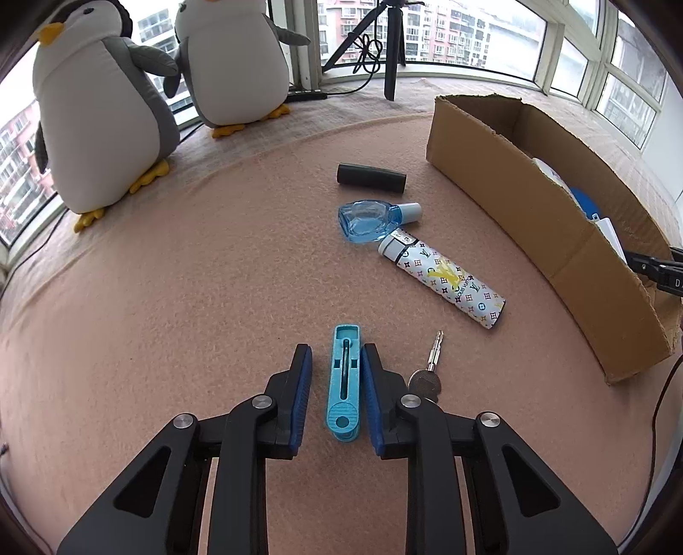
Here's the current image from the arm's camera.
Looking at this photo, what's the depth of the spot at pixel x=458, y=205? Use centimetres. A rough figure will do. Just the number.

18

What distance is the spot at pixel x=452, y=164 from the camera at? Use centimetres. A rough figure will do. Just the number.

18

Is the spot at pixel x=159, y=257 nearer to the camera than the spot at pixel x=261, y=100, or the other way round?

spot at pixel x=159, y=257

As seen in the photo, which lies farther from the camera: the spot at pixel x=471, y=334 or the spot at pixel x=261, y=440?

spot at pixel x=471, y=334

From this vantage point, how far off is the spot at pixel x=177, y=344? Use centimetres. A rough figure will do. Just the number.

13

